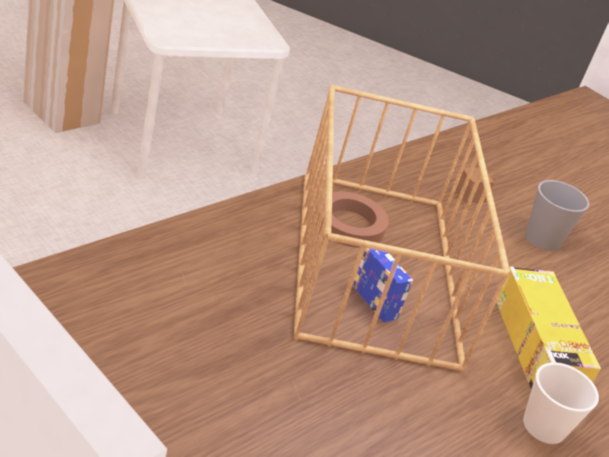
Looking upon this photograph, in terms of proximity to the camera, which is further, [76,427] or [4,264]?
[4,264]

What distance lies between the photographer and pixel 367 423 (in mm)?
1131

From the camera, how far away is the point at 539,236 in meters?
1.525

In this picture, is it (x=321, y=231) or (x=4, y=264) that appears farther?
(x=321, y=231)

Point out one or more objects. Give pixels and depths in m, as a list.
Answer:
- cup (564, 391): 1.198 m
- box (376, 280): 1.288 m

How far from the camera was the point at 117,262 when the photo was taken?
1.263m

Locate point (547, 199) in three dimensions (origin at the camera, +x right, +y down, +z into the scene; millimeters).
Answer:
(414, -50, 1555)

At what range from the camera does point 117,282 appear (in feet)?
4.038

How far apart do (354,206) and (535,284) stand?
321 mm

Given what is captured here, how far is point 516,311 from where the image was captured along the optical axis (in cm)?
131.9

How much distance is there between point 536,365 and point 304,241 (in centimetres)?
37.9

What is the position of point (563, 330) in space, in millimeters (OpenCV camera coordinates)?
(359, 141, 1264)

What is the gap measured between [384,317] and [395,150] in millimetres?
489

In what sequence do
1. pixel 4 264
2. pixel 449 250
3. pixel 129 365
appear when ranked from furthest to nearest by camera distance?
pixel 449 250 → pixel 129 365 → pixel 4 264

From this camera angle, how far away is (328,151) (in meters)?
1.278

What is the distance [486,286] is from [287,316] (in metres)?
0.272

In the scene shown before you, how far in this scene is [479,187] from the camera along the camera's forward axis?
1.589 meters

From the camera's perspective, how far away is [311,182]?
4.686 feet
